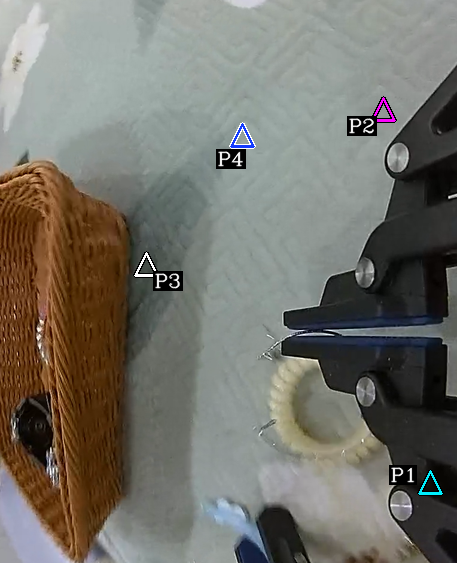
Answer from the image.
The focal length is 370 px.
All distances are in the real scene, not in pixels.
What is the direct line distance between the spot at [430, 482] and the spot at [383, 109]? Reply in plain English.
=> Estimated: 12.4 cm.
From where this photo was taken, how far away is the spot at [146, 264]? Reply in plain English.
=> The camera is 21.3 cm from the spot at [146, 264].
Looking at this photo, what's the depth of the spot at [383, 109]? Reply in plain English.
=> Looks like 12.2 cm.
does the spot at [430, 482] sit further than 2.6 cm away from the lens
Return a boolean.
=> true
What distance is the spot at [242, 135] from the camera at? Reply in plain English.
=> The camera is 16.5 cm from the spot at [242, 135].
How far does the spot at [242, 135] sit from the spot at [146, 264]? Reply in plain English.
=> Best guess: 9.4 cm.
